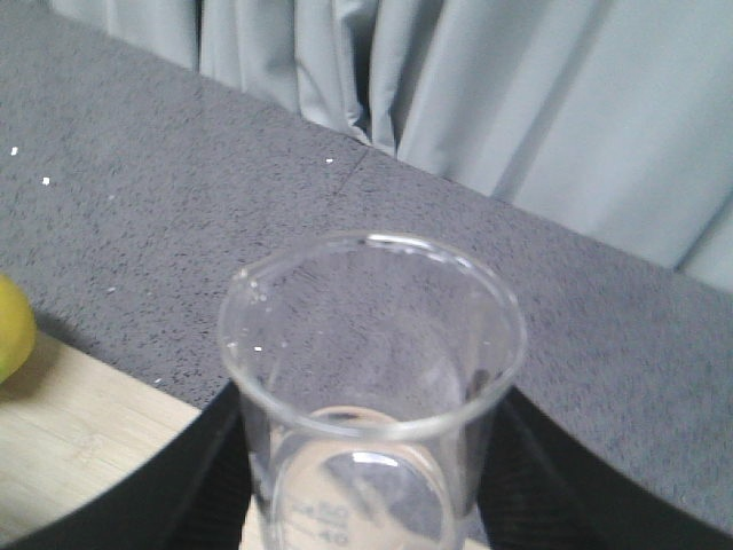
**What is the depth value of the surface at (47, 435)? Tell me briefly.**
It's 309 millimetres away.

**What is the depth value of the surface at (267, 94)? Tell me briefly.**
It's 577 millimetres away.

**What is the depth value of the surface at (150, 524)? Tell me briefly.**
It's 67 millimetres away.

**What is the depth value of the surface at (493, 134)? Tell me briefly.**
It's 538 millimetres away.

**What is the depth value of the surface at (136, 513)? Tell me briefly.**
It's 69 millimetres away.

